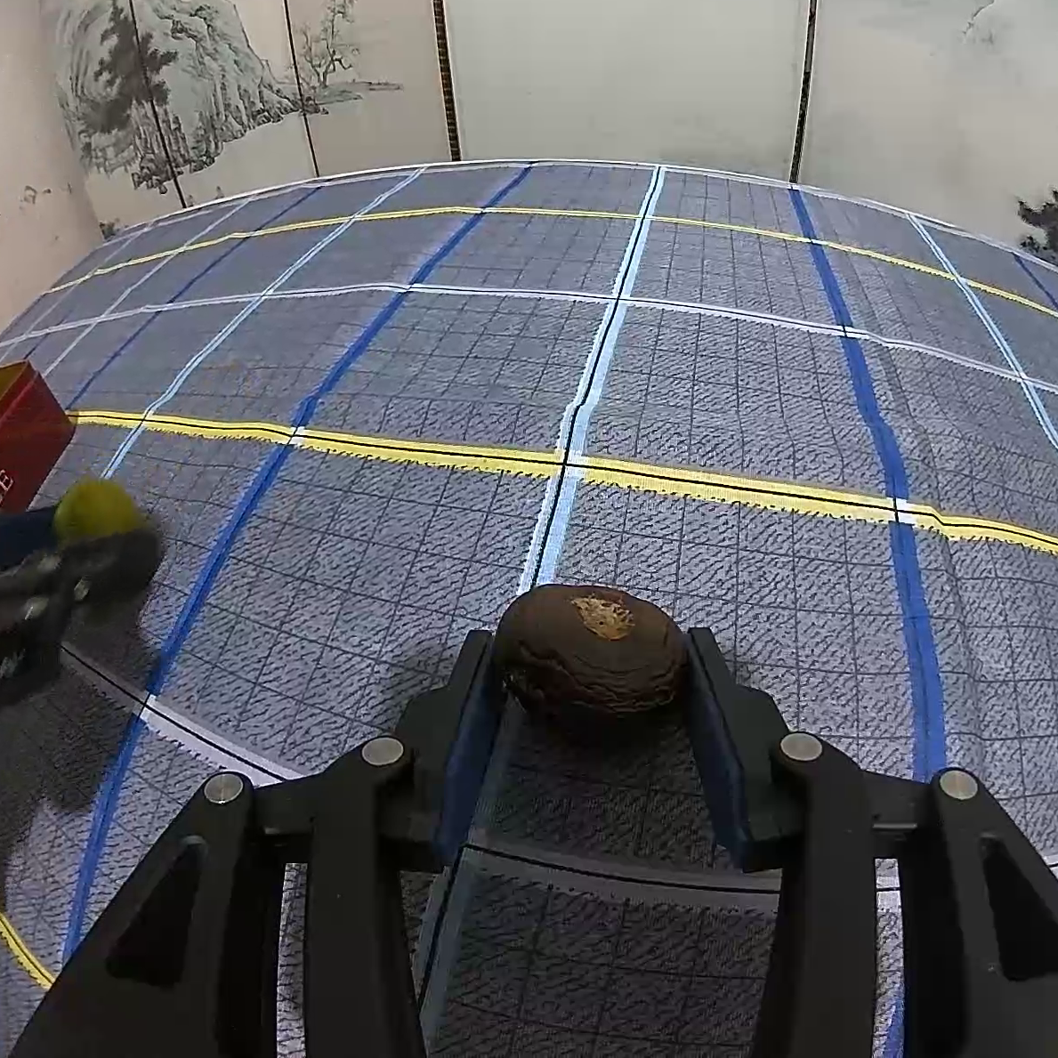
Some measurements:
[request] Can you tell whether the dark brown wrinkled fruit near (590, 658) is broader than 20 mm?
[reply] Yes.
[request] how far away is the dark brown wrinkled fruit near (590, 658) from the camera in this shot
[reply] 4.0 in.
